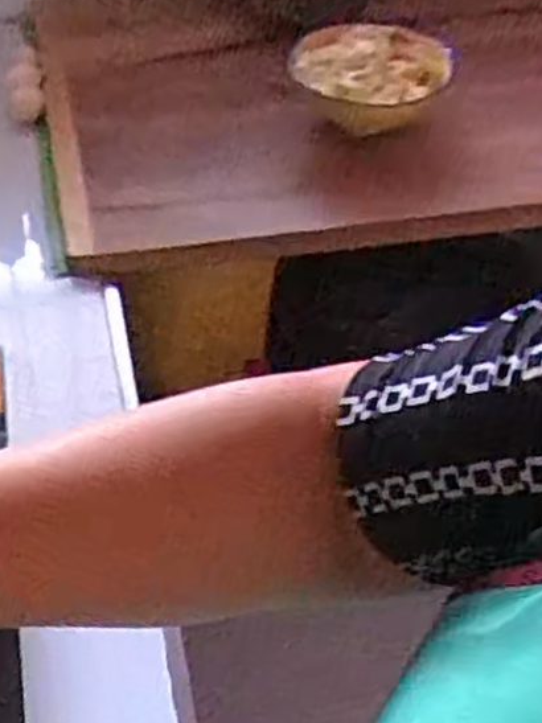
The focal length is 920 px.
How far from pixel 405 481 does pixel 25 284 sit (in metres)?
1.63

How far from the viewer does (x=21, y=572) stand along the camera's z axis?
320mm

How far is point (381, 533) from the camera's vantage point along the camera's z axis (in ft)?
1.08

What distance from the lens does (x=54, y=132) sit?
125.9 cm

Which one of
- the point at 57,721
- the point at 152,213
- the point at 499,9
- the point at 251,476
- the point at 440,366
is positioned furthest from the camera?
the point at 499,9

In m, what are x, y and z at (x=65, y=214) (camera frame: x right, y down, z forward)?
(-0.239, -0.167, 1.084)

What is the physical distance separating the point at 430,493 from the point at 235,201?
2.788 ft

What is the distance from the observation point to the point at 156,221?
42.50 inches

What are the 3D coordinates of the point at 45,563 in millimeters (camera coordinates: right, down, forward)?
(-82, 73, 323)

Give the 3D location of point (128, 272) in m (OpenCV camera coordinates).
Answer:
(-0.167, -0.102, 1.094)

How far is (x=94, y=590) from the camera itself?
1.098 feet

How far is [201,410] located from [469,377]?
101 millimetres

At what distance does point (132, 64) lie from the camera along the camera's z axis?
1277 mm

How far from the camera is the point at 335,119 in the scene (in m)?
1.17

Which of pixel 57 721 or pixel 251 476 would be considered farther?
pixel 57 721

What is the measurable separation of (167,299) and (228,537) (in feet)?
2.66

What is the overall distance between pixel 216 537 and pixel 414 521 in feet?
0.25

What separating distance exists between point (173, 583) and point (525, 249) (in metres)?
0.94

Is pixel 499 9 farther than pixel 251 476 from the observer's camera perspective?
Yes

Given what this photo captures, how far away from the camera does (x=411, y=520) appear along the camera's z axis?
1.038ft

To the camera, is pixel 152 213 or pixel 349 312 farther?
pixel 349 312

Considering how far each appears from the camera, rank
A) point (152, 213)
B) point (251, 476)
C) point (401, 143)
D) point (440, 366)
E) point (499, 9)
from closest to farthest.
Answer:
point (440, 366) < point (251, 476) < point (152, 213) < point (401, 143) < point (499, 9)

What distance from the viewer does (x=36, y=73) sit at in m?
1.31
